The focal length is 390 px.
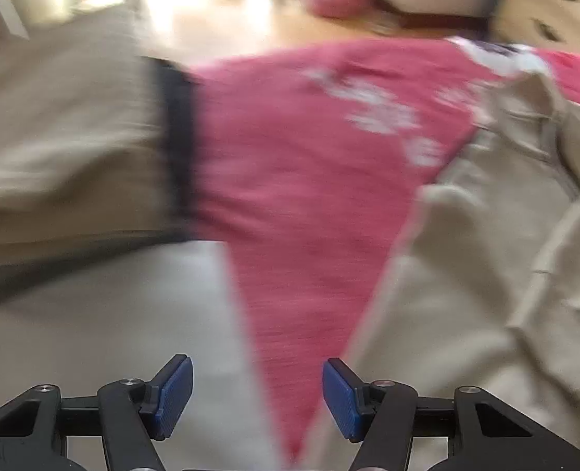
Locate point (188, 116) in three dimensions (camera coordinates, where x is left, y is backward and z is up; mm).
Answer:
(90, -336, 109)

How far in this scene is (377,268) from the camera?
1.049 feet

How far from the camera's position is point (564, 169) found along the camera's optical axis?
1.273 feet

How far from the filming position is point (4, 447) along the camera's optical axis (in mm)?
53

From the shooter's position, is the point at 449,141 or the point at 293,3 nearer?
the point at 449,141

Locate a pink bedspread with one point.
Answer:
(298,181)

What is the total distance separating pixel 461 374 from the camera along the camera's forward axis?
272 mm

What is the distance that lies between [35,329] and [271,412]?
0.18 m

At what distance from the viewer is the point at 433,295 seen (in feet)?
1.00

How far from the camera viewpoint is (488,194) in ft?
1.14

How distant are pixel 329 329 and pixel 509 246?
0.628ft

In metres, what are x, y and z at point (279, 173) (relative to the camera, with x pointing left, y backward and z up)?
(0.010, -0.365, 0.058)

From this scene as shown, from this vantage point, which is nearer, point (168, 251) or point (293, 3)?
point (168, 251)

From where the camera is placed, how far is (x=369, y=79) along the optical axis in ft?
1.45

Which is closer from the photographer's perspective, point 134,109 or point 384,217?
point 134,109

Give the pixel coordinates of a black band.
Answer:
[178,139]

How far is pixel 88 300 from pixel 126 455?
0.21m

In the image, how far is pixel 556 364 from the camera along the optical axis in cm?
26.5

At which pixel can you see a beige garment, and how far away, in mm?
(532,265), 320 mm

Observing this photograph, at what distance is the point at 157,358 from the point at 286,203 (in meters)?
0.18
